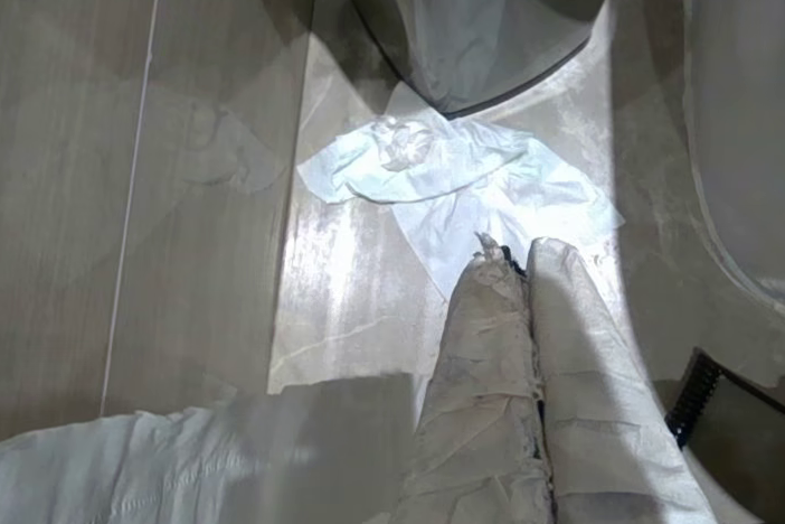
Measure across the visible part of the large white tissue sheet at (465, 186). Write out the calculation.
Actual span: about 13.4 cm
Opposite edges: (415, 251), (510, 130)
Apparent span = sqrt((510 - 415)^2 + (251 - 130)^2) = 154 px
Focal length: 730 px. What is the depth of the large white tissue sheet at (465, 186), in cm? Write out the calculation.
Depth = focal length * actual span / apparent span = 730 * 13.4 / 154 = 63.5 cm
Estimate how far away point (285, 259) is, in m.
0.64
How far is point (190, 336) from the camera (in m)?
0.46
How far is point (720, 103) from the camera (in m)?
0.60
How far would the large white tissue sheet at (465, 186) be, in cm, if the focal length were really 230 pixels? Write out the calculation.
Depth = focal length * actual span / apparent span = 230 * 13.4 / 154 = 20.0 cm
